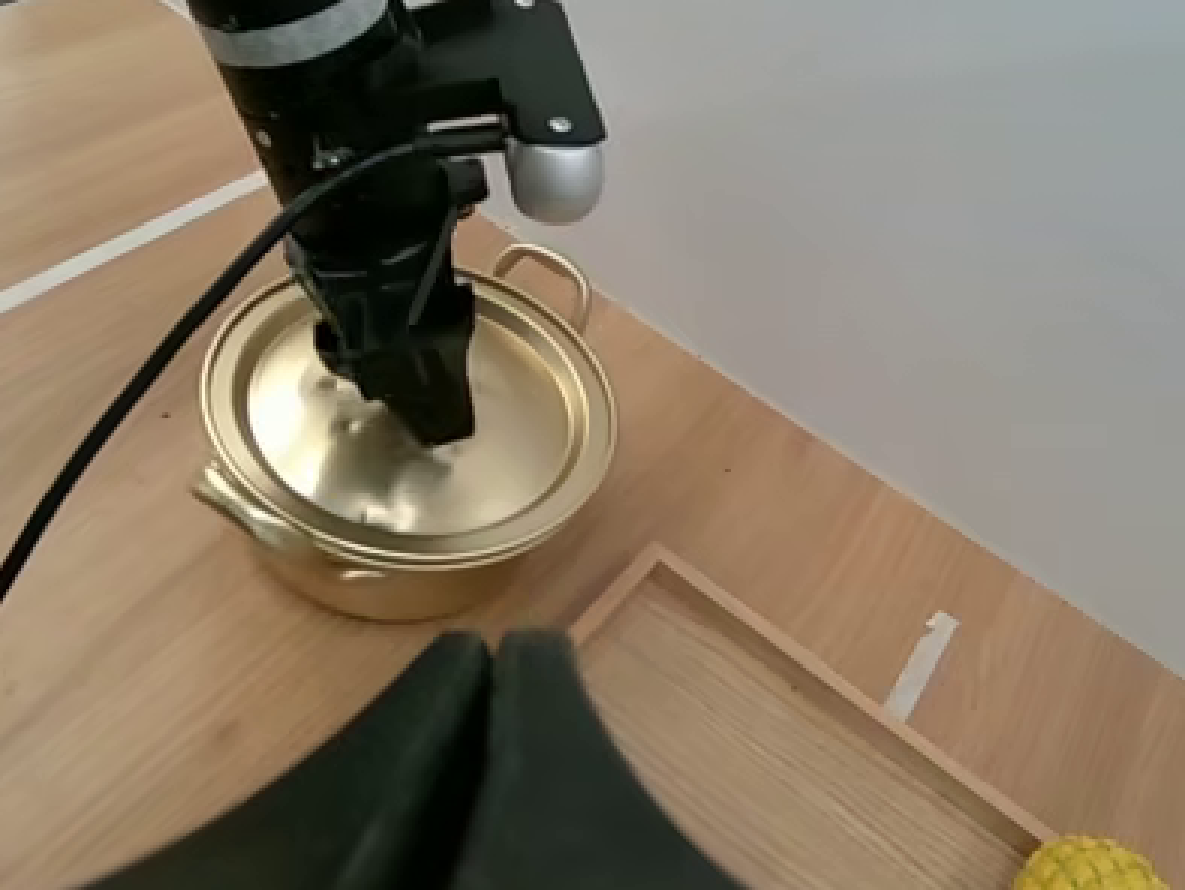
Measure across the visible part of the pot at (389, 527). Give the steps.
Real size ~ 17.5 cm
Edge pixels: (200, 474), (616, 409)
Apparent size = sqrt((616 - 200)**2 + (474 - 409)**2) = 421 px
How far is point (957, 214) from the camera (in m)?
0.535
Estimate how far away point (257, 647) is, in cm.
46.5
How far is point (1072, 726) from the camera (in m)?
0.545
